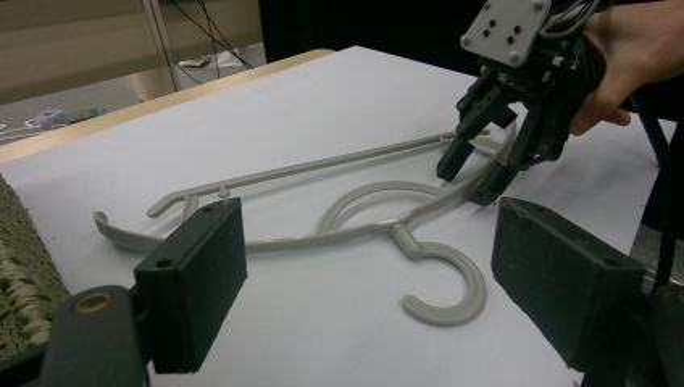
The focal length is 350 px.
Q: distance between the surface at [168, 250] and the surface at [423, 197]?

Straight line: 0.27 metres.

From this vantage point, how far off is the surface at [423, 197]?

About 0.32 metres from the camera.

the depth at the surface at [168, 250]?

It's roughly 0.07 metres from the lens.

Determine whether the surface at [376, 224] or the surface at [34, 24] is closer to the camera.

The closer one is the surface at [376, 224].

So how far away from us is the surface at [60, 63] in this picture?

1.30 metres.

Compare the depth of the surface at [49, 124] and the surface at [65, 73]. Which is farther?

My answer is the surface at [49, 124].

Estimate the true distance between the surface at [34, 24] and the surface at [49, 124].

Straight line: 0.66 metres.

